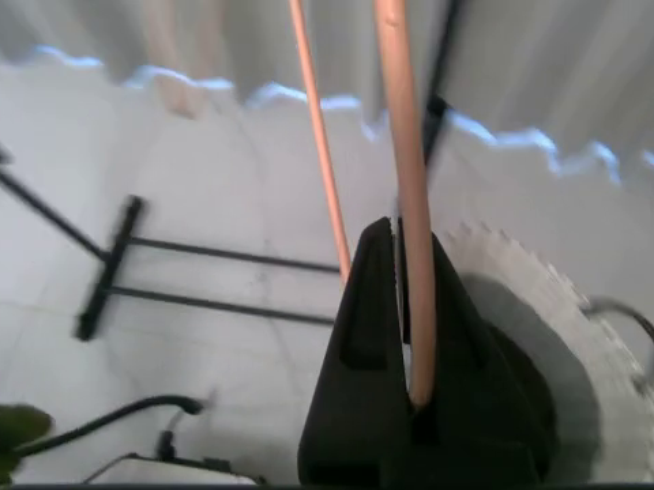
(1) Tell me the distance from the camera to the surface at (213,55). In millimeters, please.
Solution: The camera sees the surface at (213,55) at a depth of 1347 millimeters.
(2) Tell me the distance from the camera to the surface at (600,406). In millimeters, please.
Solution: The camera sees the surface at (600,406) at a depth of 739 millimeters.
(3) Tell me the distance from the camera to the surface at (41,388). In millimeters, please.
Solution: The camera sees the surface at (41,388) at a depth of 1081 millimeters.
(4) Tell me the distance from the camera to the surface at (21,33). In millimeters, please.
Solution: The camera sees the surface at (21,33) at a depth of 1464 millimeters.
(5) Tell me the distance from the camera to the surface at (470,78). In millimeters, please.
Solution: The camera sees the surface at (470,78) at a depth of 1171 millimeters.
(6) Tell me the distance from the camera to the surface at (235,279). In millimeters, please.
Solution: The camera sees the surface at (235,279) at a depth of 1184 millimeters.
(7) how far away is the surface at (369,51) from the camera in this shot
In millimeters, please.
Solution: The z-distance from the camera to the surface at (369,51) is 1152 millimeters.
